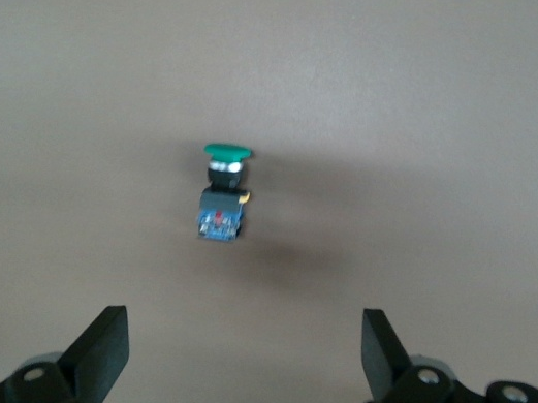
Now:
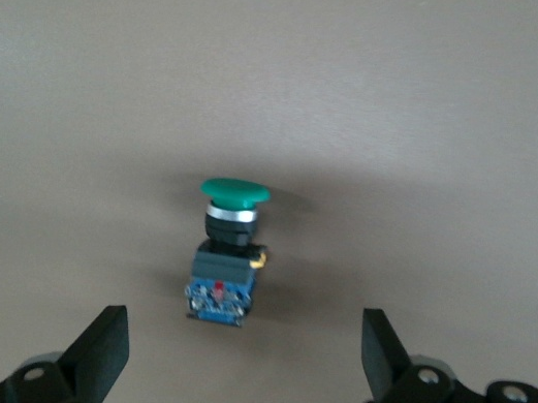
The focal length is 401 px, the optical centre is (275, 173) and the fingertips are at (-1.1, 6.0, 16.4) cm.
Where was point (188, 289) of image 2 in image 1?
[197, 219]
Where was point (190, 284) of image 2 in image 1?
[199, 215]
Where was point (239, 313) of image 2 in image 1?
[232, 233]
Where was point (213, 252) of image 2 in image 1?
[213, 192]
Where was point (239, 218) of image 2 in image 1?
[230, 169]
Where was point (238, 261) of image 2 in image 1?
[231, 198]
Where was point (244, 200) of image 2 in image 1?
[234, 156]
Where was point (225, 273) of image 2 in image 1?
[222, 206]
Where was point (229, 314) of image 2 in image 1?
[225, 234]
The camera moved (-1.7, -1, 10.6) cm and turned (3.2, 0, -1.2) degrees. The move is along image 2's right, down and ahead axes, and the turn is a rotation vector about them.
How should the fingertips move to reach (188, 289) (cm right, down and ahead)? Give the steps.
Same point in image 1: (197, 219)
Lens distortion: small
Without the rotation = (197, 219) rotated by (-3.2, 0, 1.2) degrees = (195, 240)
Shift in y = 240 − 289 = -49 px
Pixels from centre = 240 − 173 = 67 px
Depth = (focal length × move down − pixels from centre × move ahead) / shift = (401 × (-1) − 67 × 10.6) / (-49) = (-401 − 710.2) / (-49) = -1111.2 / (-49) = 22.7 cm
Right of the camera = (x − centre x) × depth / focal length = (188 − 275) × 22.7 / 401 = -4.9 cm
Down from the camera = (y − centre y) × depth / focal length = (289 − 173) × 22.7 / 401 = 6.6 cm
Offset = (right, down, depth) − fingertips = (-4.9, 6.6, 22.7) − (-1.1, 6.0, 16.4) = (-3.8, 0.6, 6.3) cm
Would the fingertips close on that exact spot? no
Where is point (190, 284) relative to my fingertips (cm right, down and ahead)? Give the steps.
Same point in image 1: (199, 215)
Lens distortion: small
Without the rotation = (199, 215) rotated by (-3.2, 0, 1.2) degrees = (197, 236)
Shift in y = 236 − 284 = -48 px
Pixels from centre = 236 − 173 = 63 px
Depth = (focal length × move down − pixels from centre × move ahead) / shift = (401 × (-1) − 63 × 10.6) / (-48) = (-401 − 667.8) / (-48) = -1068.8 / (-48) = 22.3 cm
Right of the camera = (x − centre x) × depth / focal length = (190 − 275) × 22.3 / 401 = -4.7 cm
Down from the camera = (y − centre y) × depth / focal length = (284 − 173) × 22.3 / 401 = 6.2 cm
Offset = (right, down, depth) − fingertips = (-4.7, 6.2, 22.3) − (-1.1, 6.0, 16.4) = (-3.6, 0.2, 5.9) cm
Would the fingertips close on that exact spot? no
